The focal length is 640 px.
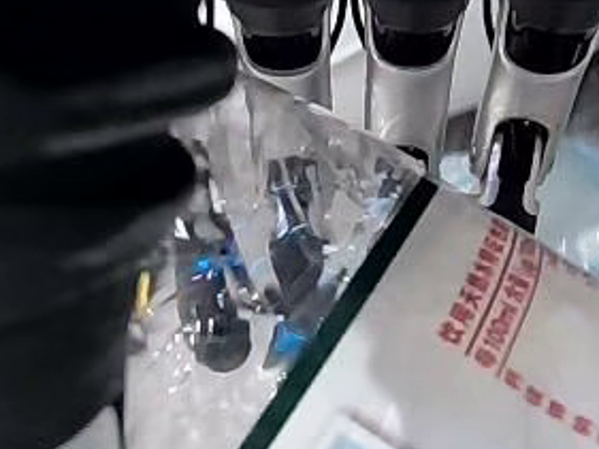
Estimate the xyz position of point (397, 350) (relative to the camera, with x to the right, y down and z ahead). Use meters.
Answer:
(0.014, 0.018, 0.090)

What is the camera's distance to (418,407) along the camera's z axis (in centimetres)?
8.6

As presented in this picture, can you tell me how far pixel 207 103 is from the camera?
0.206 ft

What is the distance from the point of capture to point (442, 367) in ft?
0.292

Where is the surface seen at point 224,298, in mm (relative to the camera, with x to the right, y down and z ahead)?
(-11, 11, 96)

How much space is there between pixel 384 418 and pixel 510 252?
3.4 centimetres

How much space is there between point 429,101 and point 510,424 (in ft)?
0.264

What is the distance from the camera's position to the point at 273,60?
12.6cm

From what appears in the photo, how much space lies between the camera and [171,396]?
0.310 feet

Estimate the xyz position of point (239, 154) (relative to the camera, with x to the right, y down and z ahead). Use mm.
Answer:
(-9, -11, 101)

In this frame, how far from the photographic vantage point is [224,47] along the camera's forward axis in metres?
0.062

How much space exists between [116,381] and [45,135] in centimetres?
2.9

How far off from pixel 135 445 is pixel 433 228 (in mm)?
53

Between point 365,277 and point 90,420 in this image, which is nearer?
point 90,420

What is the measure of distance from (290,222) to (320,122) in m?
0.019

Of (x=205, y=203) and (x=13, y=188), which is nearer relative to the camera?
(x=13, y=188)

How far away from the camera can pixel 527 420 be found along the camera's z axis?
8.6 cm

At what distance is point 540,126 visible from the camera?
13.6cm

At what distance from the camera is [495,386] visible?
88 mm

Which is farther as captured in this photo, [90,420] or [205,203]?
[205,203]

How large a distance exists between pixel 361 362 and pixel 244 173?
34mm
